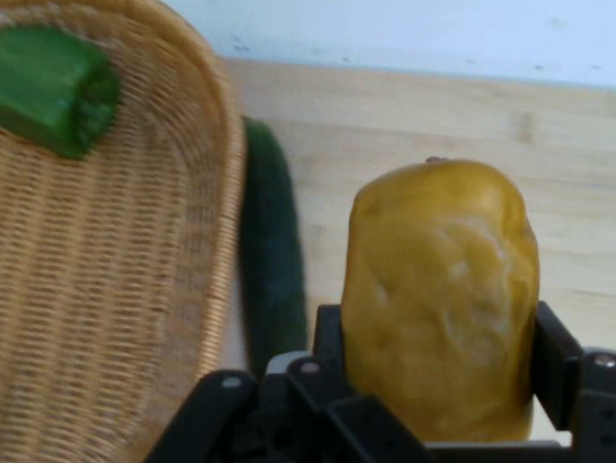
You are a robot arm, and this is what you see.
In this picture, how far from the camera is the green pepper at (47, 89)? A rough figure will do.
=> Looks like 392 mm.
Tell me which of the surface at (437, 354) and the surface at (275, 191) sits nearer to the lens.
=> Closer: the surface at (437, 354)
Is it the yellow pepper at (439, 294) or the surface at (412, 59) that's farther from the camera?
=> The surface at (412, 59), it's more distant.
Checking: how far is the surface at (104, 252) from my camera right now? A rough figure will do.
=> 425 mm or so.
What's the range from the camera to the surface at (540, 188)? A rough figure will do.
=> It's roughly 427 mm from the lens.
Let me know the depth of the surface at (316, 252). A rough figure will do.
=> It's about 423 mm away.
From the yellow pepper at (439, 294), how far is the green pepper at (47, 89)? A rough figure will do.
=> Best guess: 317 mm.
